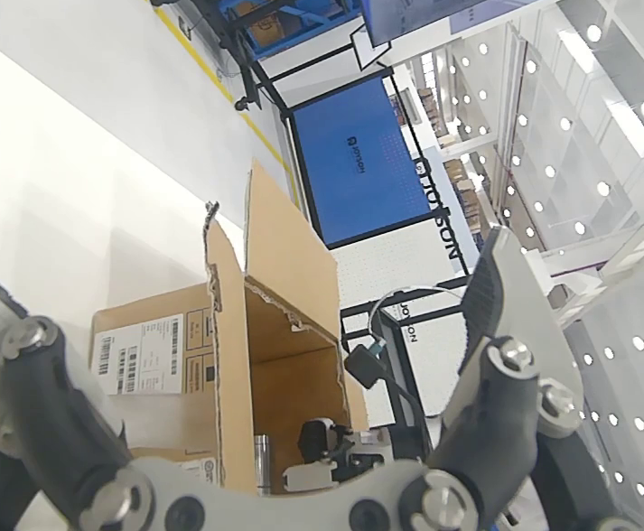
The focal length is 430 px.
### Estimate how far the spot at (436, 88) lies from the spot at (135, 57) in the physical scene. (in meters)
around 4.51 meters

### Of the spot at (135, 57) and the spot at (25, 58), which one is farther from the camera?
the spot at (135, 57)

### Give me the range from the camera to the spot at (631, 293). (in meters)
around 5.92 meters

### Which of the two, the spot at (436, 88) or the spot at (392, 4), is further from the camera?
the spot at (436, 88)

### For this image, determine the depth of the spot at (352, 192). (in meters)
around 3.68 meters

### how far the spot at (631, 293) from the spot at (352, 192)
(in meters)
around 4.47 meters

